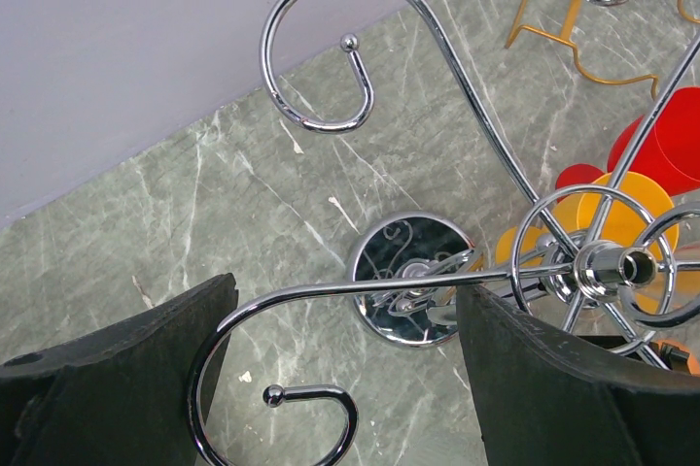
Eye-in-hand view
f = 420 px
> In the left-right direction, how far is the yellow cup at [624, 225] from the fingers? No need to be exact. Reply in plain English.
233 mm to the right or so.
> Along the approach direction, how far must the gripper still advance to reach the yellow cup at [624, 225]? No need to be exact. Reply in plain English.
156 mm more.
